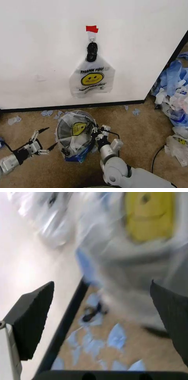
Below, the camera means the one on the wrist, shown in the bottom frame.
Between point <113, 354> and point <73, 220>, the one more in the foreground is point <113, 354>.
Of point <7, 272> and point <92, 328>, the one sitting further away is point <92, 328>.
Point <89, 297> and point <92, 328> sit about 4.2 inches from each other.
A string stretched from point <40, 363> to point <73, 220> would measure 15.3 inches.
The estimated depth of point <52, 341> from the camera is 17.8 inches.
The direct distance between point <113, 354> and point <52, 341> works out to 8.6 inches.
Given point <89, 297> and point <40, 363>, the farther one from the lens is point <89, 297>.
